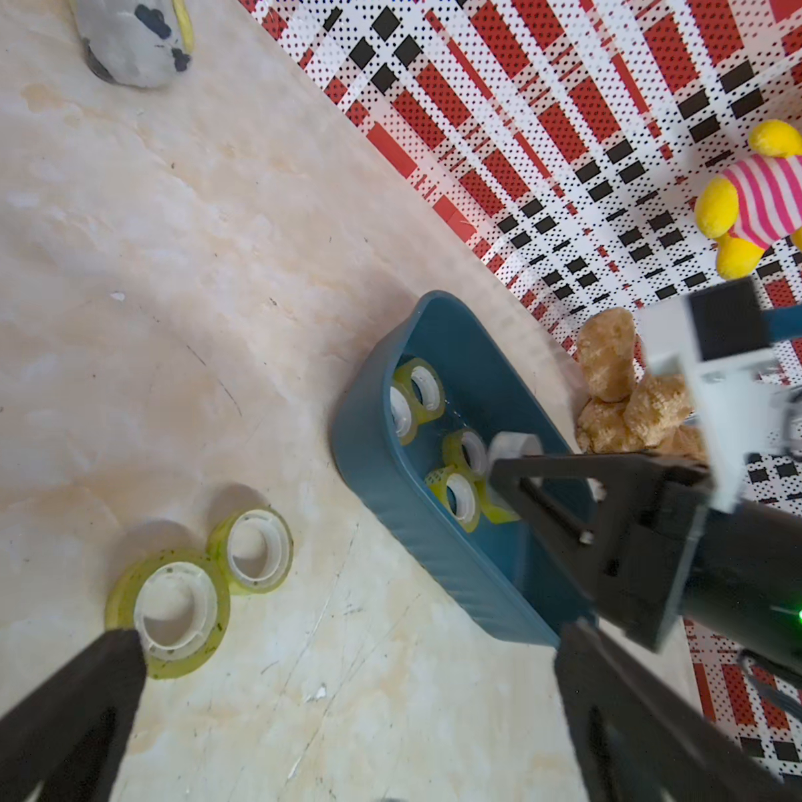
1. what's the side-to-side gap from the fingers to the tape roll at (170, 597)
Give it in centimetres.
Should be 8.0 centimetres left.
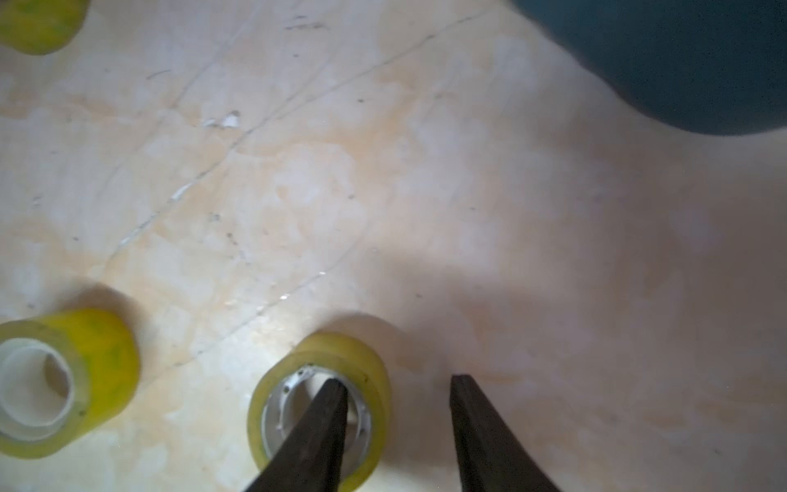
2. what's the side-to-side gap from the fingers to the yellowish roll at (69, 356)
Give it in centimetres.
Should be 11.0 centimetres left.
